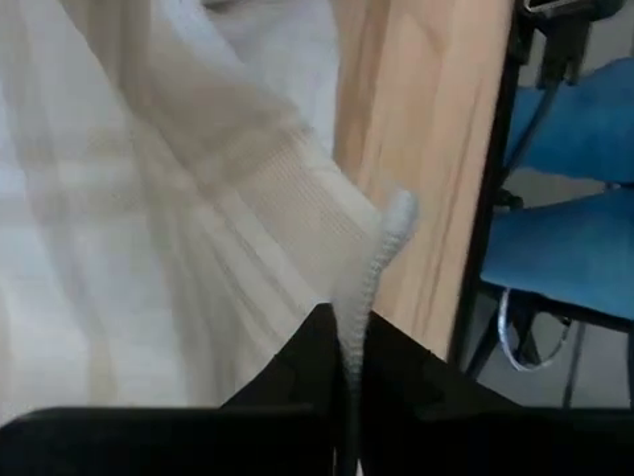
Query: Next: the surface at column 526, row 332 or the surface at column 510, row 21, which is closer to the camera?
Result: surface at column 510, row 21
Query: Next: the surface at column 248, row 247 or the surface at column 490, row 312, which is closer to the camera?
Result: surface at column 248, row 247
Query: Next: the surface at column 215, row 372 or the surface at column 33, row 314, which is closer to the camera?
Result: surface at column 33, row 314
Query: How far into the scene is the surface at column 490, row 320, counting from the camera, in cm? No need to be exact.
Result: 141
